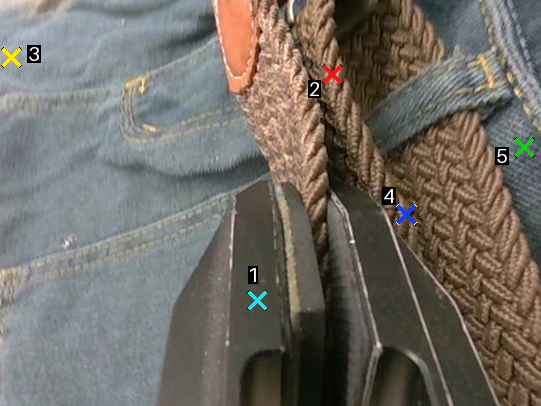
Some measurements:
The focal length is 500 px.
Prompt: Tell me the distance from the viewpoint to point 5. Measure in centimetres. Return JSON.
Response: {"estimate_cm": 12.0}

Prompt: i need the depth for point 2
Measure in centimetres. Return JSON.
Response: {"estimate_cm": 9.4}

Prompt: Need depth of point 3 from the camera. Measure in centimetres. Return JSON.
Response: {"estimate_cm": 30.7}

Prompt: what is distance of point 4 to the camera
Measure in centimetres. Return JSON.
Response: {"estimate_cm": 9.2}

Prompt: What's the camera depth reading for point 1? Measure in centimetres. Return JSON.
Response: {"estimate_cm": 6.1}

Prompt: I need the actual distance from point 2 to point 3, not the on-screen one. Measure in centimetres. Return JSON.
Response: {"estimate_cm": 28.4}

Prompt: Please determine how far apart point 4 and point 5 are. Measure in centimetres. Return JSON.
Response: {"estimate_cm": 5.0}

